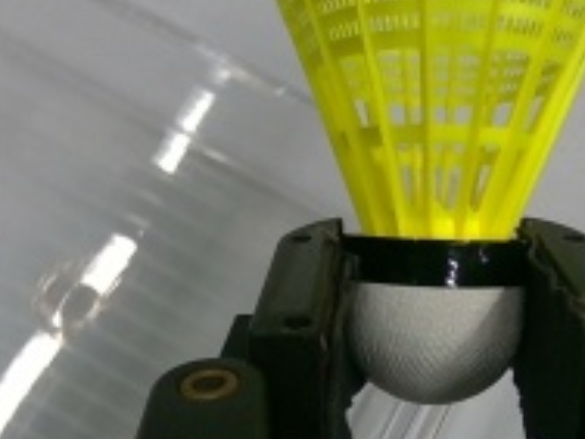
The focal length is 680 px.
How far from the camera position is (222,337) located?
9.89 inches

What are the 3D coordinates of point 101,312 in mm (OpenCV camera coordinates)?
(-69, 34, 254)

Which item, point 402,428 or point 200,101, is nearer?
point 402,428

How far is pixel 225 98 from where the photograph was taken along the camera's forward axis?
10.93 inches

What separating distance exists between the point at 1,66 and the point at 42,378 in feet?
0.405

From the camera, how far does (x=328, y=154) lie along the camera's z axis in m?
0.270

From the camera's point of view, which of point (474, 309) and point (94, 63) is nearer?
point (474, 309)

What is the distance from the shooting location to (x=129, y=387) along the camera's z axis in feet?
0.810

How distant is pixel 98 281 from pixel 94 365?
0.101ft

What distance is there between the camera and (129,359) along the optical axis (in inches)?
9.83

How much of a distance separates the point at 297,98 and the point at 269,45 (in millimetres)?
26

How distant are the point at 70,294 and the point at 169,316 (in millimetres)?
37

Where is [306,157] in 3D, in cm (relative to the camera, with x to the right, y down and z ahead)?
(0.6, -2.4, 27.0)

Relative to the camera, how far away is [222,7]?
28.9cm

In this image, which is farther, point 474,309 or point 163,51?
point 163,51

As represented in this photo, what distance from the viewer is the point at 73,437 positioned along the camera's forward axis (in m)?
0.243

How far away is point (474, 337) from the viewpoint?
86 millimetres
